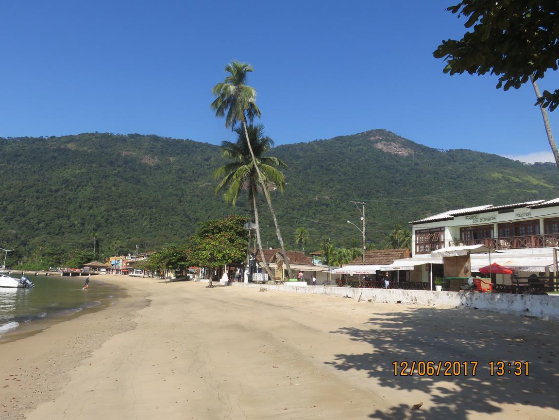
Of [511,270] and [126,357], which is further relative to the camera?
[511,270]

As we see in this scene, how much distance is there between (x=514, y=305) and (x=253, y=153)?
23721 mm

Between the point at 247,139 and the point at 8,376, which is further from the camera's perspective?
the point at 247,139

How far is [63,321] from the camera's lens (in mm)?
15770

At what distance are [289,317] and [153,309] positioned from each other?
9.13 meters

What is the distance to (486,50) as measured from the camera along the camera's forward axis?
4186mm

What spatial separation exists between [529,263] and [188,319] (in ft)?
60.8

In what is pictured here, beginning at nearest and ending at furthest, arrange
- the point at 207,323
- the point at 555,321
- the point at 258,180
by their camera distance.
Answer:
the point at 555,321, the point at 207,323, the point at 258,180

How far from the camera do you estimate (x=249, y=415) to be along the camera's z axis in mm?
4609

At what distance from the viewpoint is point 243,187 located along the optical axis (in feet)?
105

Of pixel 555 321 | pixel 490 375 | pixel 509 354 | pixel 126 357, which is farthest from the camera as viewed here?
pixel 555 321

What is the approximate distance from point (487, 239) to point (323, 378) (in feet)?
86.2

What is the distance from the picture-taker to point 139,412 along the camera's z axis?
485 centimetres

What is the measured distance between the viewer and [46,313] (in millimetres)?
18839

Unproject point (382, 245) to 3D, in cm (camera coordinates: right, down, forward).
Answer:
(2113, 722, 7730)

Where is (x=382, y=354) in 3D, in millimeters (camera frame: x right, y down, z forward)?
(1908, 2669, 6974)

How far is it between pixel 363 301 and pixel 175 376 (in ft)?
40.0

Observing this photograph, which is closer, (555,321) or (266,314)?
(555,321)

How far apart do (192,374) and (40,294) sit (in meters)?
33.5

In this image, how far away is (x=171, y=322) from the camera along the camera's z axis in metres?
13.5

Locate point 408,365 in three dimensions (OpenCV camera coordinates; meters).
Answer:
(2.10, 2.54, 6.16)

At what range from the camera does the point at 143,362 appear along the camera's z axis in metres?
7.60

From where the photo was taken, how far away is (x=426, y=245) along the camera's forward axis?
108ft
